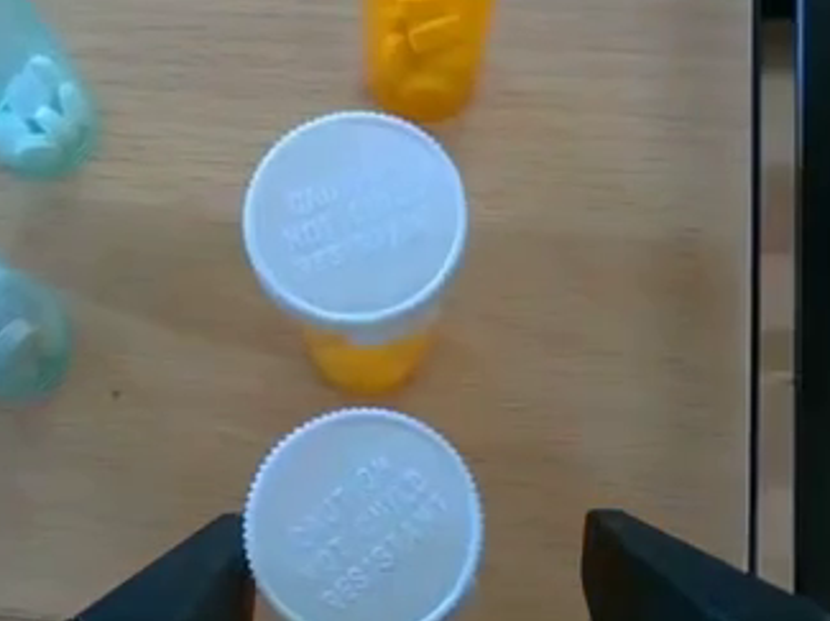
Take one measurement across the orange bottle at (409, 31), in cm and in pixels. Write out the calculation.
Actual size ≈ 2.2 cm
Opposite edges: (363, 31), (489, 31)
Size in pixels = 489 − 363 = 126 px
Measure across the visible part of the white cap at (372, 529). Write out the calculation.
Actual size ≈ 2.5 cm
Opposite edges: (246, 529), (481, 529)
Size in pixels = 481 − 246 = 235 px
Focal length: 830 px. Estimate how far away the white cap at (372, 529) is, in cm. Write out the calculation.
Distance from the camera = focal length × actual size ÷ size in pixels = 830 × 2.5 ÷ 235 = 8.8 cm
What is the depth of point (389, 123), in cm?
9.9
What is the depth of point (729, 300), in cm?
15.7
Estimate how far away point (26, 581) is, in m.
0.152
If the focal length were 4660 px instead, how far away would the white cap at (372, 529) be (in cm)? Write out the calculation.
Distance from the camera = focal length × actual size ÷ size in pixels = 4660 × 2.5 ÷ 235 = 49.6 cm
